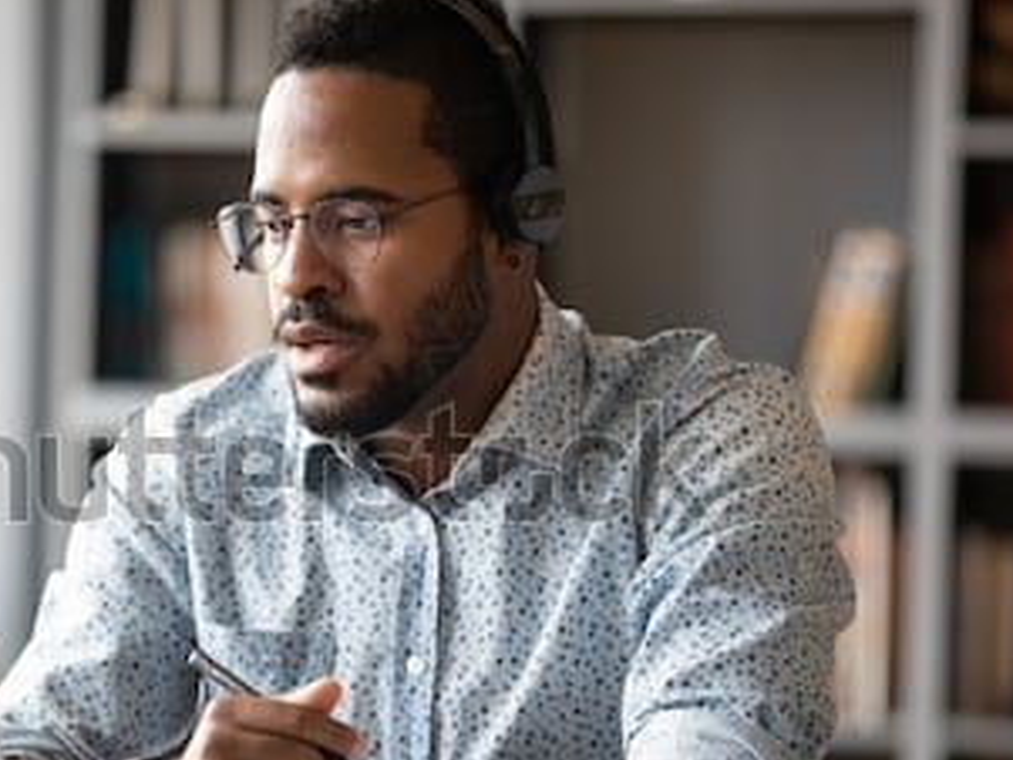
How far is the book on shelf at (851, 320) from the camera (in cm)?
592.6
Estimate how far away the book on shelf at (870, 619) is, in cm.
595.0
